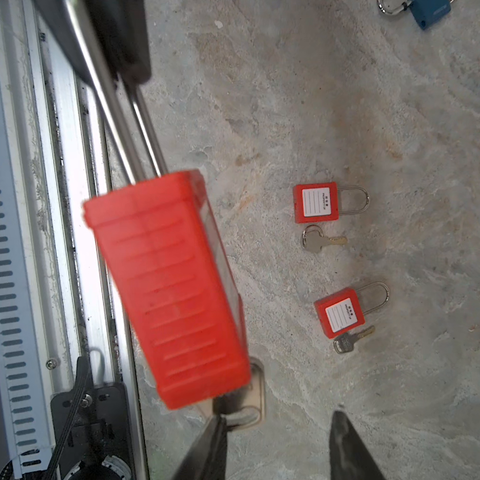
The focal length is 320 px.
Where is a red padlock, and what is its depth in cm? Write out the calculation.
Pixel: (339, 310)
Opposite edges: (346, 288), (362, 324)
Size in pixels = √((362 − 346)² + (324 − 288)²) = 39 px
Physical size ≈ 4.3 cm
Distance = focal length × physical size / size in pixels = 320 × 4.3 / 39 = 35.3 cm
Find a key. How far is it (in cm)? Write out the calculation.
Pixel: (345, 340)
Opposite edges: (334, 348), (374, 328)
Size in pixels = √((374 − 334)² + (348 − 328)²) = 45 px
Physical size ≈ 5.3 cm
Distance = focal length × physical size / size in pixels = 320 × 5.3 / 45 = 37.7 cm
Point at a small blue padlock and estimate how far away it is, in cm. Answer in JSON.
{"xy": [427, 3], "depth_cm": 35.9}
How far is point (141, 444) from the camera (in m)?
0.349
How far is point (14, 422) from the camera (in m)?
0.331
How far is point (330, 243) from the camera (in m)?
0.368
